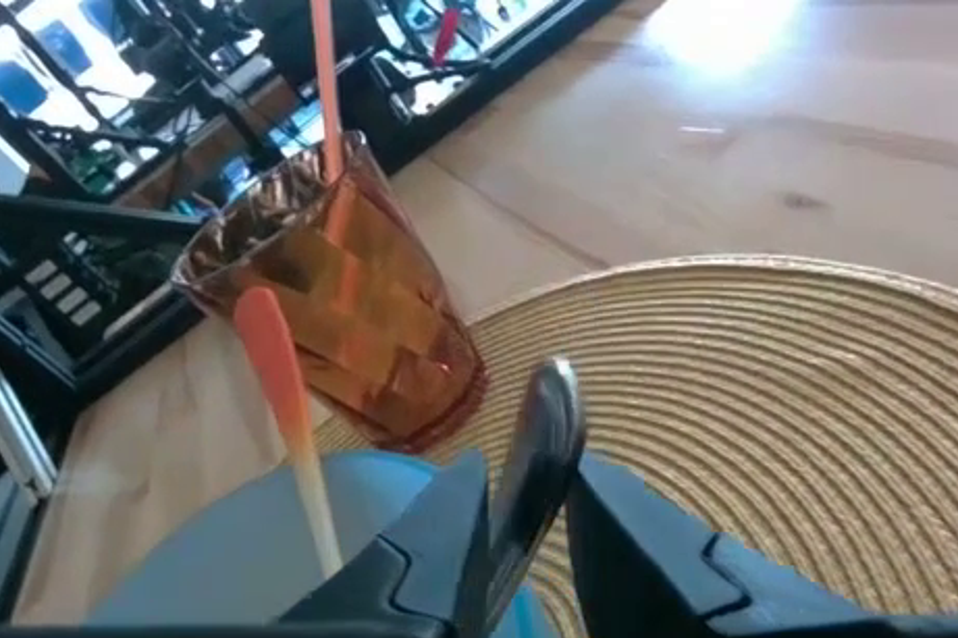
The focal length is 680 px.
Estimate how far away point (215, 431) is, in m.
0.416
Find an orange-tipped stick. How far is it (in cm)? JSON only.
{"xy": [258, 319], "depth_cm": 19.2}
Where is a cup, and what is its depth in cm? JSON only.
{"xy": [314, 237], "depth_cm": 22.2}
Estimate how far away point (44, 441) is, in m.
0.535
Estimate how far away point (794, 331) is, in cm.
22.6
